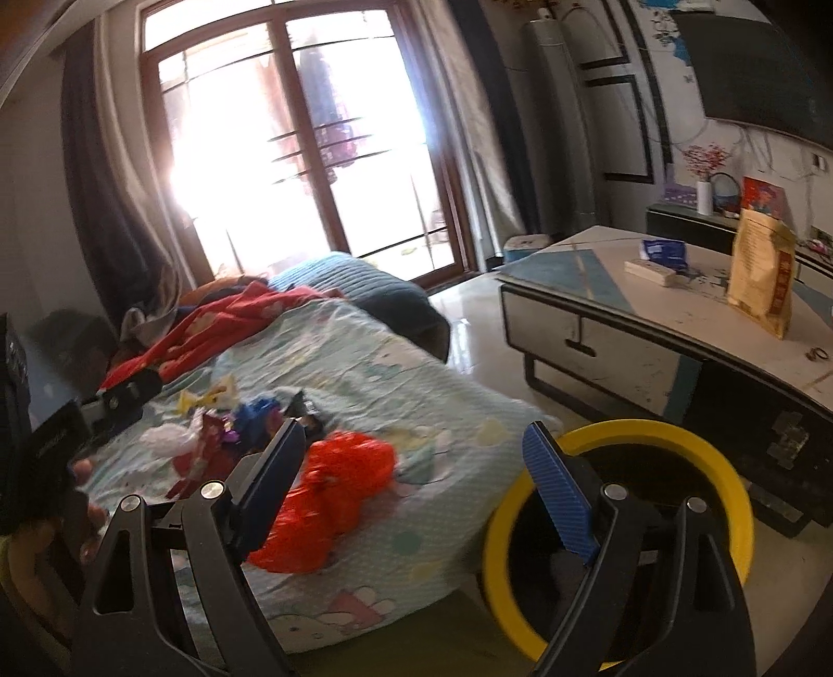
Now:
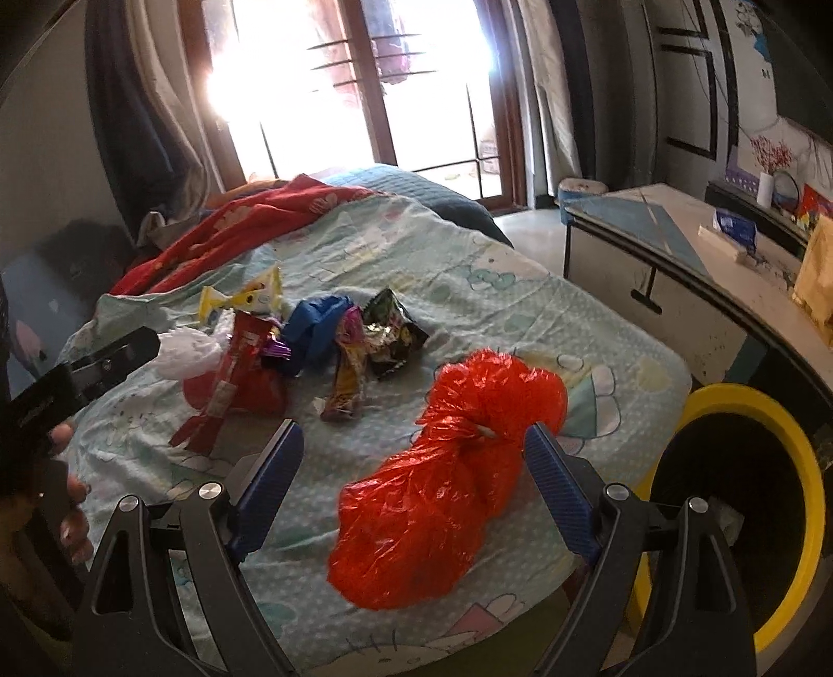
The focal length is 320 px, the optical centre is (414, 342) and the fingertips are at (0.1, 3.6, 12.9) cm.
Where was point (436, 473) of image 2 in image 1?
[305, 501]
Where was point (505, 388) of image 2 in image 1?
[345, 454]
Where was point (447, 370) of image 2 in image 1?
[315, 445]
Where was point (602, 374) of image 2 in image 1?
[444, 437]
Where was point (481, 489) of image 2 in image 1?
[332, 514]
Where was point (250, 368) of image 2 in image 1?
[214, 450]
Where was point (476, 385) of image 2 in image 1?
[329, 452]
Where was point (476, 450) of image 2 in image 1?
[327, 490]
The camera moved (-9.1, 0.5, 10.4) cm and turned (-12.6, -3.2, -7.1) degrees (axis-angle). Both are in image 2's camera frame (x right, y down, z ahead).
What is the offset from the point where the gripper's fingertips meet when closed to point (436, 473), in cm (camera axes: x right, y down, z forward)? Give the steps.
Match in image 1: (305, 501)
Lens distortion: too large to triangulate
Depth by eye ≈ 12.2 cm
Right of the camera ≈ 0.9 cm
Down from the camera ≈ 5.3 cm
From the fingertips = (right, down, depth) − fingertips = (0.9, 5.3, 12.2) − (0.1, 3.6, 12.9) = (0.8, 1.7, -0.7) cm
Between the fingers? maybe
